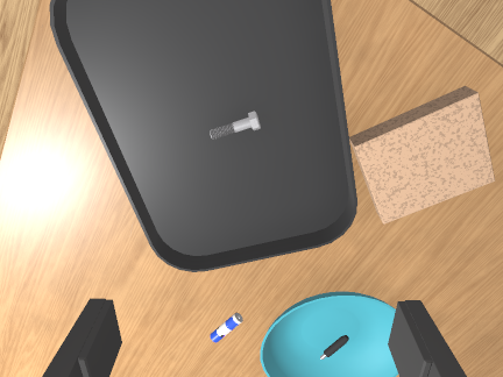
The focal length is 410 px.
Find the gripper displacement, left-right and up-down in the camera view, that aligns it with the bowl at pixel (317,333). -> 3.3 inches right and 11.9 inches down.
Determine whether the gripper is lined up with the tray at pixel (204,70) to a tolerance of 0.9 inches. -> no
Left of the end effector or right of it, where's the bolt? -> Left, that's it.
Could you tell me the side and height adjustment to line the gripper up with the battery? -> 1.4 inches left and 11.1 inches down should do it.
how far in front of the tool tip is the box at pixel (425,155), along the approach -> Approximately 10.5 inches.
